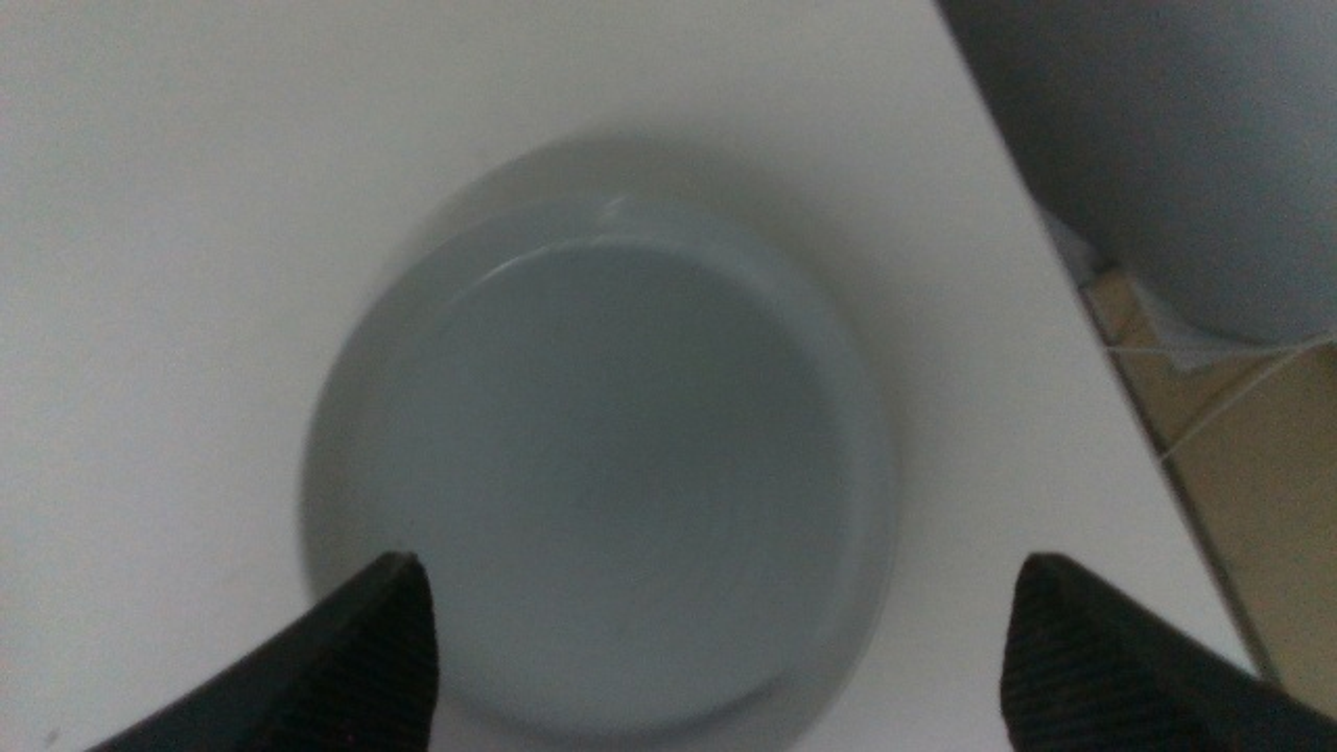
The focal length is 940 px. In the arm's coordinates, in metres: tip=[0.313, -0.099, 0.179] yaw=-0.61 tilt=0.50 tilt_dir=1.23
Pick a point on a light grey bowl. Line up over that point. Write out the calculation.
Light grey bowl: at (596, 460)
Going straight down, the gripper lands at: (768, 559)
Offset right in the picture: about -0.054 m
Offset up in the picture: about 0.030 m
Picture right, in the arm's axes = (cos(yaw), sin(yaw)) = (cos(-0.61), sin(-0.61)) = (0.820, -0.573)
Picture up, in the arm's axes = (-sin(yaw), cos(yaw)) = (0.573, 0.820)
Move = offset right * picture right + offset up * picture up = -0.054 * (0.820, -0.573) + 0.030 * (0.573, 0.820) = (-0.027, 0.056) m
Goal = tip + move = (0.313, -0.099) + (-0.027, 0.056) = (0.286, -0.043) m
Distance to move = sqrt((-0.027)^2 + 0.056^2) = 0.062 m
Lined up before moving (within 0.02 m)? 0.062 >= 0.02, so no
